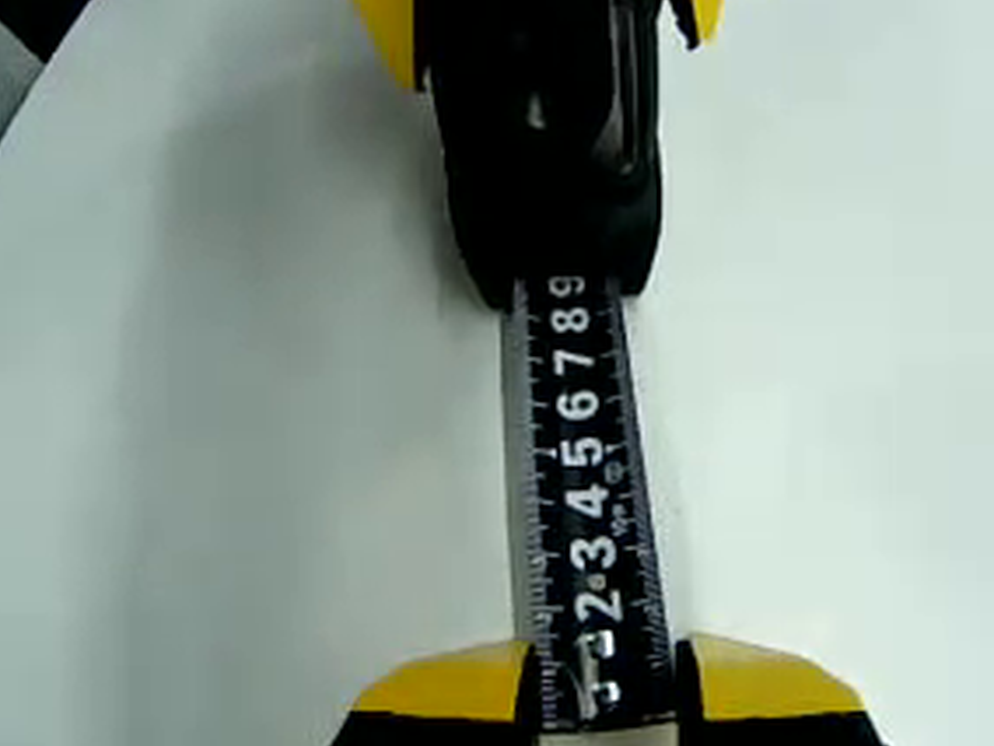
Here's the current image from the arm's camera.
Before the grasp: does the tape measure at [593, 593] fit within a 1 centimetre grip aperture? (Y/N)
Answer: N
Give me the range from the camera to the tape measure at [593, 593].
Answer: about 12.0 centimetres
